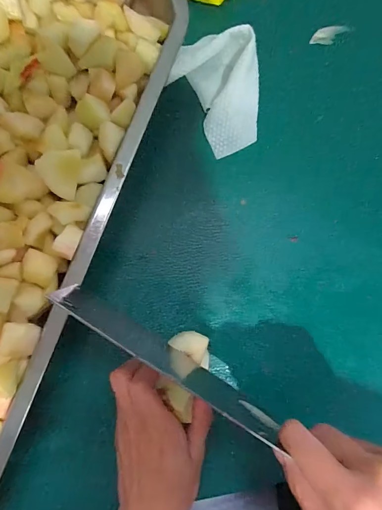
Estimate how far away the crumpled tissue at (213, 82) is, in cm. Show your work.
Opposite edges: (218, 33), (218, 159)
Real span: about 11.5 cm
Apparent span = 159 - 33 = 126 px
Focal length: about 330 px
Depth = focal length * real span / apparent span = 330 * 11.5 / 126 = 30.1 cm
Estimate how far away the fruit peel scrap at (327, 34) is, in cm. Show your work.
Opposite edges: (309, 43), (349, 29)
Real span: about 4.4 cm
Apparent span = sqrt((349 - 309)^2 + (43 - 29)^2) = 42 px
Depth = focal length * real span / apparent span = 330 * 4.4 / 42 = 34.6 cm
